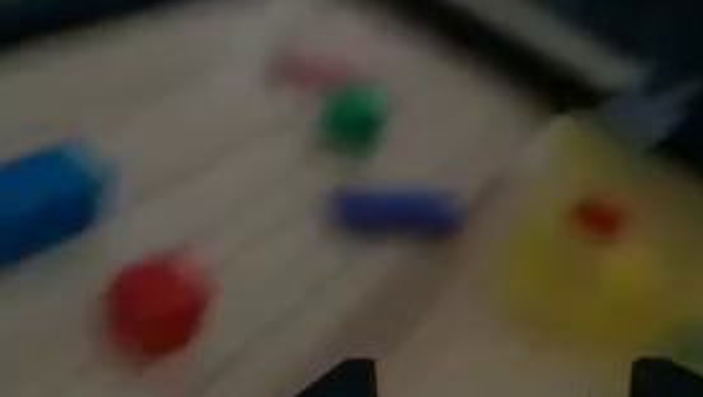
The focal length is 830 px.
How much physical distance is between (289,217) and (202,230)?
5.1cm

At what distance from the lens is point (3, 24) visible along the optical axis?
18.91 inches

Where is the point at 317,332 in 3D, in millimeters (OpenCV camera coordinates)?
(-15, 63, 387)

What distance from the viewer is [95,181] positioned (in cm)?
38.0

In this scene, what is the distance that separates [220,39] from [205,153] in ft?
0.439

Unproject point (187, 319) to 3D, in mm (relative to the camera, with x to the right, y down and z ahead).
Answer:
(-66, 50, 340)

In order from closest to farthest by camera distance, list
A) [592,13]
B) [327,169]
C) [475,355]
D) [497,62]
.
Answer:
[475,355]
[327,169]
[497,62]
[592,13]

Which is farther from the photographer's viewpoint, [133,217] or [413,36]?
[413,36]

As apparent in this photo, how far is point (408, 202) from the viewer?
46.7 cm

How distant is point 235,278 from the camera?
1.306 ft

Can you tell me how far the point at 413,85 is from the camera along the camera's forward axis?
0.617m

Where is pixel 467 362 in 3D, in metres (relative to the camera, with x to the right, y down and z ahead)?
(0.058, 0.082, 0.403)

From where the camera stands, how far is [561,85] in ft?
2.238

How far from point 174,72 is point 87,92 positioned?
6.3cm

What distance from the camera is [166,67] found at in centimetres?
52.6

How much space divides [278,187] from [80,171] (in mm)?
117

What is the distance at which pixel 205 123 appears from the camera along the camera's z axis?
49.2 centimetres

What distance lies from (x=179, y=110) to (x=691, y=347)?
31.8cm

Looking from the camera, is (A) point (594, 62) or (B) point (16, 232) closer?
(B) point (16, 232)

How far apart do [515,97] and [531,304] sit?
0.837 ft

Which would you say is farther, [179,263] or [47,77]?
[47,77]

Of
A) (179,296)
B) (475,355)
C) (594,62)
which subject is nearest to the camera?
(179,296)

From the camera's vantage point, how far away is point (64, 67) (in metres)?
0.490
